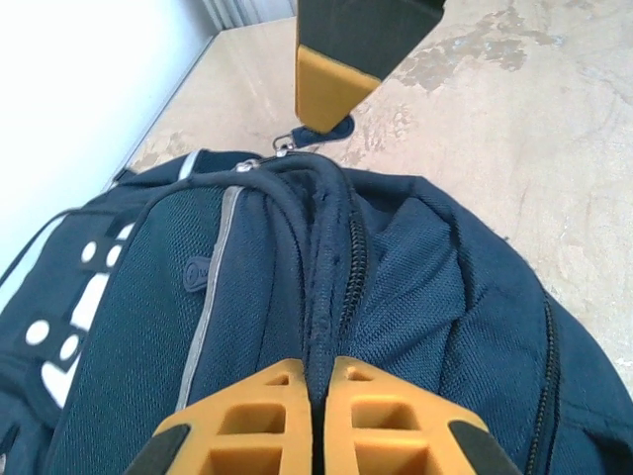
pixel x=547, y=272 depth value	26.6 cm
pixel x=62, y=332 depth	24.0 cm
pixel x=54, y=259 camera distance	28.6 cm
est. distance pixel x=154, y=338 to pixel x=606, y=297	26.9 cm
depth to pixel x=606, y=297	24.5 cm
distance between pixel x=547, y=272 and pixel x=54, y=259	35.7 cm
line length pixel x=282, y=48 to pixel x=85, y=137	31.3 cm
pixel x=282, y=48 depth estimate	58.0 cm
